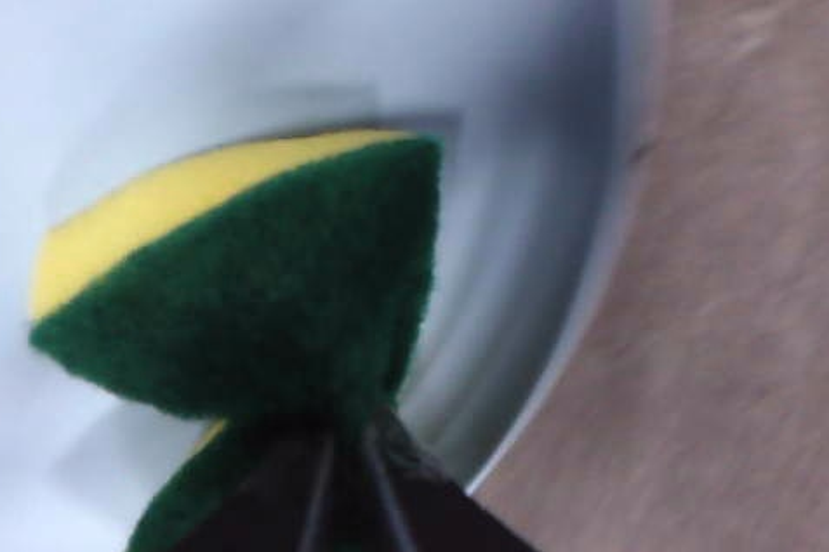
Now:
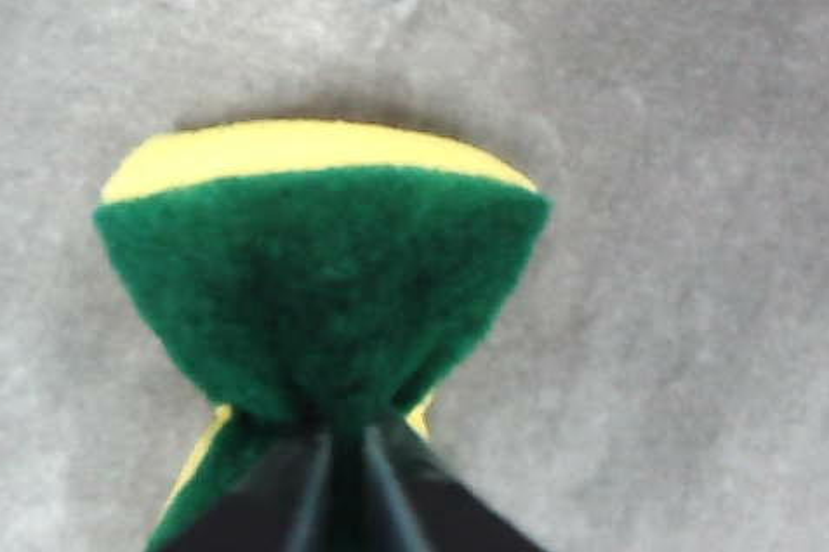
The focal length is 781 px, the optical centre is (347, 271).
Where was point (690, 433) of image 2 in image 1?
[815, 360]
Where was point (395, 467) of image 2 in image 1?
on the gripper
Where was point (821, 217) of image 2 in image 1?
out of view
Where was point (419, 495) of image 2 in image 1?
on the gripper
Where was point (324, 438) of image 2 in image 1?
on the gripper
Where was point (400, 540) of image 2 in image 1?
on the gripper
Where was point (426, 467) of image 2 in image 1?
on the gripper
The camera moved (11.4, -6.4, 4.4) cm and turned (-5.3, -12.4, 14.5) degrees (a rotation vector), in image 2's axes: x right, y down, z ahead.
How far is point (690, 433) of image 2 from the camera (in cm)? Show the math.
Match in image 1: (815, 360)
Lens distortion: small
With the camera's turn undone = (815, 360) rotated by (5.3, 12.4, -14.5) degrees = (1082, 132)
Disparity in x = 1082 − 690 = 392 px
Pixels from centre = 1082 − 347 = 735 px
Depth = (focal length × move right − pixels from centre × move ahead) ÷ disparity = (781 × 11.4 − 735 × 4.4) ÷ 392 = (8903.4 − 3234) ÷ 392 = 5669.4 ÷ 392 = 14.5 cm
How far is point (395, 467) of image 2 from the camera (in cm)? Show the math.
Match in image 1: it moves with the camera, so can't triangulate
Estimated depth ≈ 10.5 cm
